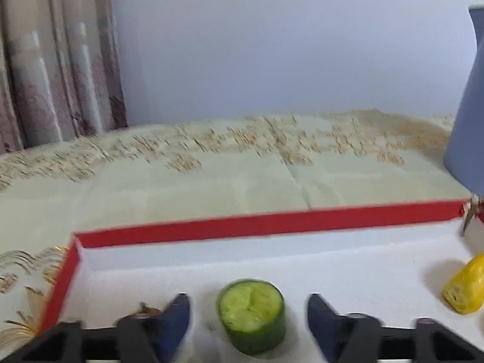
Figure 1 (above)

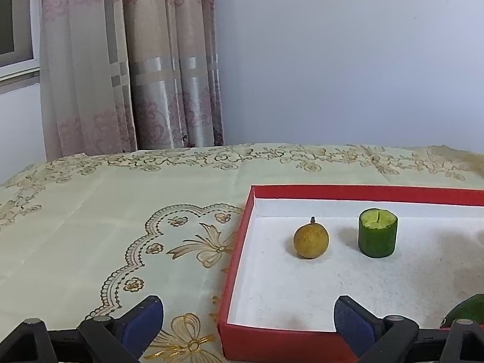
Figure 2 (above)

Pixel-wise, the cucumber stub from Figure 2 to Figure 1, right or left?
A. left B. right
A. left
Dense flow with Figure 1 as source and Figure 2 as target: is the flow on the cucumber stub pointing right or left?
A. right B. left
A. right
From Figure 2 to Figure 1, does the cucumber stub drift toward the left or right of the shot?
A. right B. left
B. left
